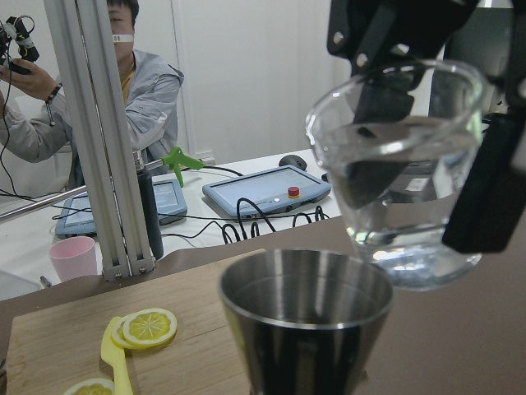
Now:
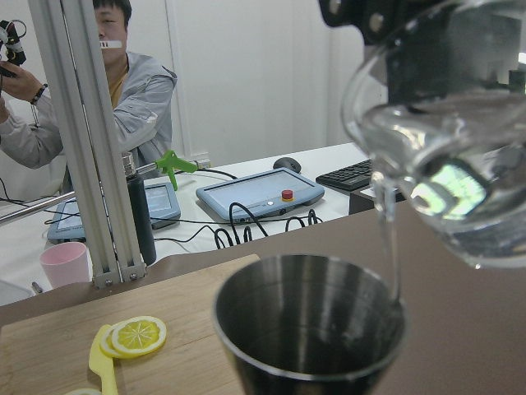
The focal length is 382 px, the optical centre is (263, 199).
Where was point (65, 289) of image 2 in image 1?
[74, 282]
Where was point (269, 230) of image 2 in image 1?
[276, 225]
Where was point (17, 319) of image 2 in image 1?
[28, 311]
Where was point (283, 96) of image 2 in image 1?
[287, 95]
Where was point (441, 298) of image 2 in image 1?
[450, 293]
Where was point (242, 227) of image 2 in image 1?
[249, 223]
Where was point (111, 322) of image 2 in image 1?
[121, 315]
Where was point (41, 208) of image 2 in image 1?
[49, 203]
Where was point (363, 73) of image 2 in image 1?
moved
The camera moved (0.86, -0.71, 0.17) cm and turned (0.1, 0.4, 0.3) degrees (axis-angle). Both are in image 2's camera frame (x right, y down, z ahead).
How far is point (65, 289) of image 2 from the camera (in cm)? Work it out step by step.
Match in image 1: (74, 282)
Lens distortion: small
Corrected for the turn = (74, 282) rotated by (-0.1, -0.4, -0.3) degrees = (71, 284)
Disparity in x = 71 - 65 = 6 px, too small to triangulate
Depth ≈ 52.2 cm
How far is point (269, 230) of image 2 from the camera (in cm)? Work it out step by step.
Match in image 1: (276, 225)
Lens distortion: small
Corrected for the turn = (276, 225) rotated by (-0.1, -0.4, -0.3) degrees = (273, 226)
Disparity in x = 273 - 269 = 4 px, too small to triangulate
Depth ≈ 87.8 cm
